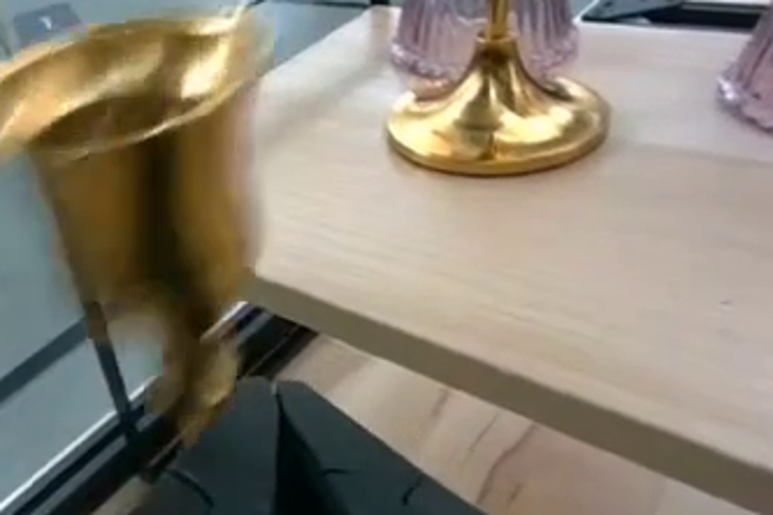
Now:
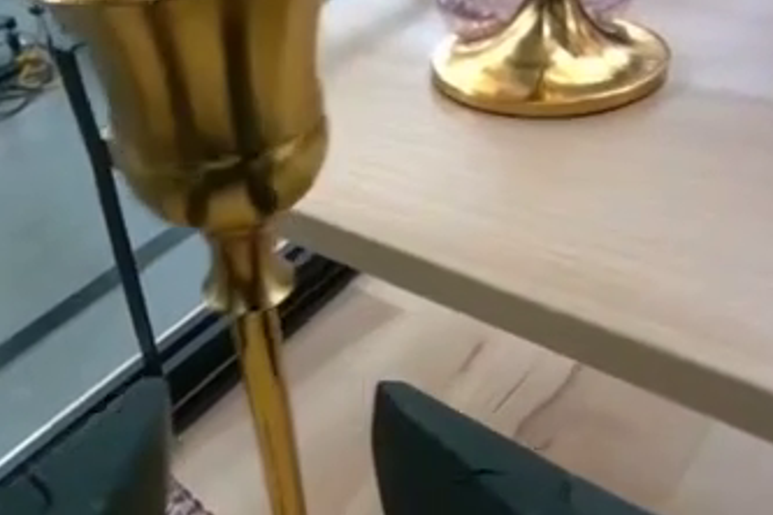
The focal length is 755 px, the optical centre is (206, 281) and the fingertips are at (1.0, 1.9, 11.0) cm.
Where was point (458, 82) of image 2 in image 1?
[411, 143]
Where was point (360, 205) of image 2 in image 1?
[317, 268]
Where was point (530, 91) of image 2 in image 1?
[481, 151]
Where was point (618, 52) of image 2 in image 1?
[562, 109]
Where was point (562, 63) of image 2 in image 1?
[510, 124]
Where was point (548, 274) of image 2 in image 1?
[500, 335]
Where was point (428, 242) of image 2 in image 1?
[383, 305]
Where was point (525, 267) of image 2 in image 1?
[478, 329]
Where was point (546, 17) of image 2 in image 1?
[491, 81]
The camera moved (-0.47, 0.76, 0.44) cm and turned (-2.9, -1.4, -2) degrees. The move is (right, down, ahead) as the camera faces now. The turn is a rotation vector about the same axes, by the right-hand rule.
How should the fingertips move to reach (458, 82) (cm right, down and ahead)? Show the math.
Same point in image 1: (411, 143)
Lens distortion: small
With the camera's turn undone = (411, 143) rotated by (2.9, 1.4, 2) degrees = (439, 110)
Parallax in y = 110 − 82 = 28 px
Pixels from centre = 110 − 281 = -171 px
Depth = (focal length × move down − pixels from centre × move ahead) ÷ parallax = (755 × 0.76 − (-171) × 0.44) ÷ 28 = (573.8 − (-75.24)) ÷ 28 = 649.04 ÷ 28 = 23.2 cm
Right of the camera = (x − centre x) × depth ÷ focal length = (458 − 206) × 23.2 ÷ 755 = 7.7 cm
Down from the camera = (y − centre y) × depth ÷ focal length = (82 − 281) × 23.2 ÷ 755 = -6.1 cm
From the fingertips = (right, down, depth) − fingertips = (7.7, -6.1, 23.2) − (1.0, 1.9, 11.0) = (6.7, -8.0, 12.2) cm
Between the fingers? no
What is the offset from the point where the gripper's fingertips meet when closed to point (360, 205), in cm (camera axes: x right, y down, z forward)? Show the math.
Same point in image 1: (317, 268)
Lens distortion: small
With the camera's turn undone = (317, 268) rotated by (2.9, 1.4, 2) degrees = (337, 234)
Parallax in y = 234 − 205 = 29 px
Pixels from centre = 234 − 281 = -47 px
Depth = (focal length × move down − pixels from centre × move ahead) ÷ parallax = (755 × 0.76 − (-47) × 0.44) ÷ 29 = (573.8 − (-20.68)) ÷ 29 = 594.48 ÷ 29 = 20.5 cm
Right of the camera = (x − centre x) × depth ÷ focal length = (360 − 206) × 20.5 ÷ 755 = 4.2 cm
Down from the camera = (y − centre y) × depth ÷ focal length = (205 − 281) × 20.5 ÷ 755 = -2.1 cm
From the fingertips = (right, down, depth) − fingertips = (4.2, -2.1, 20.5) − (1.0, 1.9, 11.0) = (3.2, -4.0, 9.5) cm
Between the fingers? no
